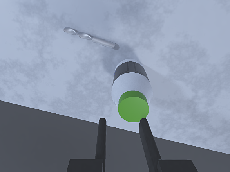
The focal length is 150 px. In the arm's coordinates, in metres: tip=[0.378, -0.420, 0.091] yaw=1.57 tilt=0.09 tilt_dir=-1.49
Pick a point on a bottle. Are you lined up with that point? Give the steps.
Bottle: at (131, 90)
Spot straight below the gripper: (122, 91)
Gap right in the image: about 0.008 m
Gap up in the image: about 0.003 m
Image right, in the arm's axes = (cos(yaw), sin(yaw)) = (cos(1.57), sin(1.57)) = (0.001, 1.000)
Image up, in the arm's axes = (-sin(yaw), cos(yaw)) = (-1.000, 0.001)
Move = gap right * image right + gap up * image up = 0.008 * (0.001, 1.000) + 0.003 * (-1.000, 0.001) = (-0.003, 0.008) m
Target = tip + move = (0.378, -0.420) + (-0.003, 0.008) = (0.375, -0.412) m
Length of the move = sqrt((-0.003)^2 + 0.008^2) = 0.009 m
Lined up (within 0.02 m)? 0.009 < 0.02, so yes
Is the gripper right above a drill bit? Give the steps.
Drill bit: at (93, 38)
Spot straight below the gripper: (122, 91)
Gap right in the image: about -0.045 m
Gap up in the image: about 0.043 m
Image right, in the arm's axes = (cos(yaw), sin(yaw)) = (cos(1.57), sin(1.57)) = (0.001, 1.000)
Image up, in the arm's axes = (-sin(yaw), cos(yaw)) = (-1.000, 0.001)
Move = gap right * image right + gap up * image up = -0.045 * (0.001, 1.000) + 0.043 * (-1.000, 0.001) = (-0.043, -0.045) m
Target = tip + move = (0.378, -0.420) + (-0.043, -0.045) = (0.335, -0.465) m
Length of the move = sqrt((-0.043)^2 + (-0.045)^2) = 0.062 m
Lined up (within 0.02 m)? 0.062 >= 0.02, so no
